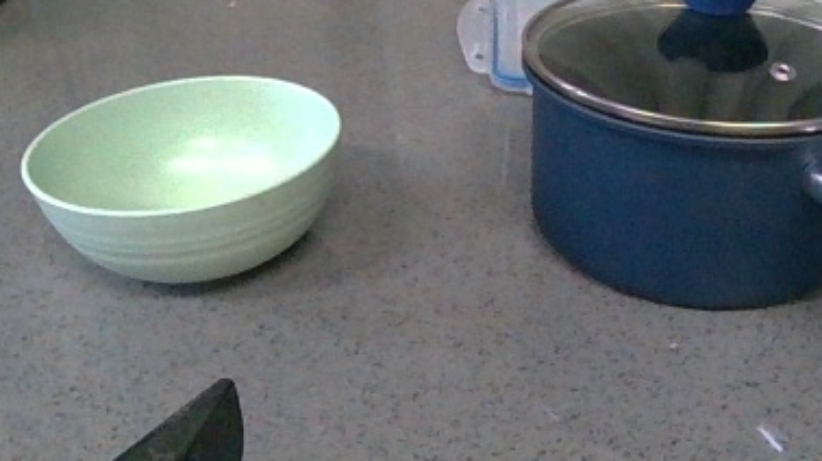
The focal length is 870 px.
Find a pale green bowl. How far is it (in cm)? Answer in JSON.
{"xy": [192, 179], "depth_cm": 43.1}
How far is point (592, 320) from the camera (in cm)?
35.9
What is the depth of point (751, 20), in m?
0.371
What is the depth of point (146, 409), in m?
0.315
